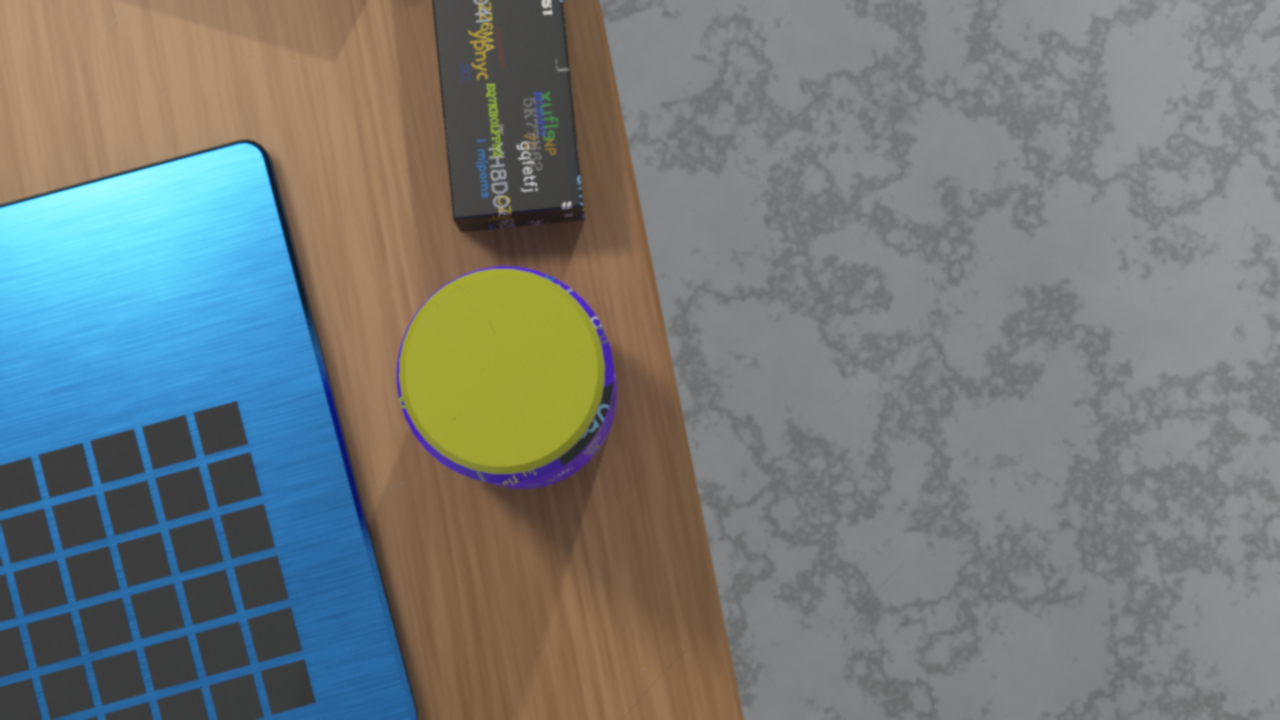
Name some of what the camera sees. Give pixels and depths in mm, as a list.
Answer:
- jar [508, 378]: 703 mm

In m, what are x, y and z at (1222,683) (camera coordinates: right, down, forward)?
(0.414, 0.230, 1.642)

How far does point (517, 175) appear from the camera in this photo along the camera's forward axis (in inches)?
31.78

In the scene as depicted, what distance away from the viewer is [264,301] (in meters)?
0.829

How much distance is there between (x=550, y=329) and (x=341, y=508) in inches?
6.17

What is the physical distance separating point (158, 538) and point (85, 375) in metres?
0.064

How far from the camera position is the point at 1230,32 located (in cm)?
167.6

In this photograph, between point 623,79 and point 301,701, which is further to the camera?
point 623,79

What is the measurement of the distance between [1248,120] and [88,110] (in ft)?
3.440

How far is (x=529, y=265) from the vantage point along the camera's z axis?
84.2 cm

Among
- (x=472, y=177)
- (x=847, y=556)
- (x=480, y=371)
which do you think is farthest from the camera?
(x=847, y=556)

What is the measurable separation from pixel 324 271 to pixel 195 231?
48mm

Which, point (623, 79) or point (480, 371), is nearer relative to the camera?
point (480, 371)

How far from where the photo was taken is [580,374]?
70.3cm

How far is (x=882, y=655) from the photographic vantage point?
164.4 centimetres

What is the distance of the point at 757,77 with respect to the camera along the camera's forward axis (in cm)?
167.3

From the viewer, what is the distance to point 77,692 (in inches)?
32.21

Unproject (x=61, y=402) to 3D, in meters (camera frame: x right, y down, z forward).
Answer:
(-0.207, 0.015, 0.826)
